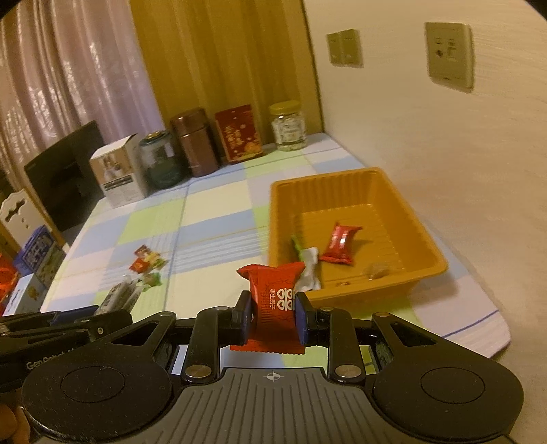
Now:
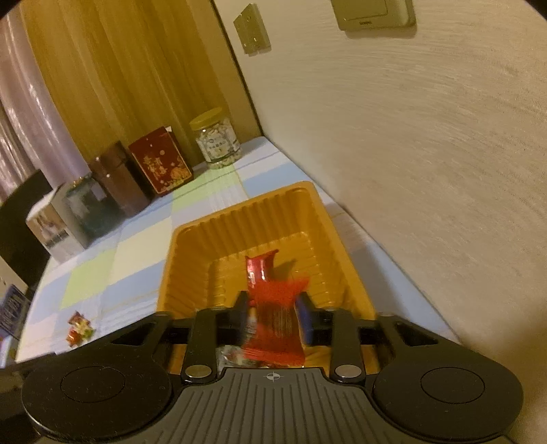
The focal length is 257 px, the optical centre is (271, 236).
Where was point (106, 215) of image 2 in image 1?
[174, 171]
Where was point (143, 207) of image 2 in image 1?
[212, 171]
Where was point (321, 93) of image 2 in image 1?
[401, 109]
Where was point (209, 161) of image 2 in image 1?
[279, 143]
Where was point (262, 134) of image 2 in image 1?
[323, 131]
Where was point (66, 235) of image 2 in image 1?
[130, 180]
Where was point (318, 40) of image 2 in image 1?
[410, 75]
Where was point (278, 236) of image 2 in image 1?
[349, 204]
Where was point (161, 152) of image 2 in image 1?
[242, 126]
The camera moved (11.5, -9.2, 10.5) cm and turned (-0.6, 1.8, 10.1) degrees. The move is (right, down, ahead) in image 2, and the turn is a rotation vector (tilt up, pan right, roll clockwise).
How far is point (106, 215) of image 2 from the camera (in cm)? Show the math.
Match in image 1: (174, 171)
Lens distortion: too large to triangulate
Depth by eye ~ 60.7 cm
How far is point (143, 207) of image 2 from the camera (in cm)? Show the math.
Match in image 1: (212, 171)
Lens distortion: too large to triangulate
Depth by eye ~ 63.5 cm
